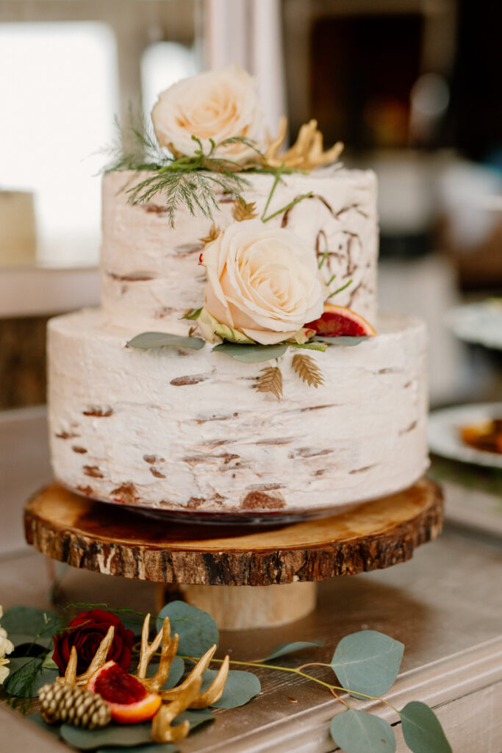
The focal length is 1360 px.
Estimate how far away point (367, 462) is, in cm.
94.8
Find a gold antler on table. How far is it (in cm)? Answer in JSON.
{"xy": [183, 690], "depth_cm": 84.3}
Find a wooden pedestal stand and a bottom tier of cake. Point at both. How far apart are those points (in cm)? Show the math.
Wooden pedestal stand: at (236, 551), depth ≈ 90.3 cm
Bottom tier of cake: at (231, 421), depth ≈ 90.5 cm
Difference in the image plane ≈ 8.6 cm
Depth difference = 90.5 − 90.3 = 0.2 cm
Distance = √(difference in the image plane² + depth difference²) = √(8.6² + 0.2²) = 8.6 cm
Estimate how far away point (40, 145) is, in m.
1.196
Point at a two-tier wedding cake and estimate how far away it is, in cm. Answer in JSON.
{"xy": [234, 325], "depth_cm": 87.4}
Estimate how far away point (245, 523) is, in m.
0.969
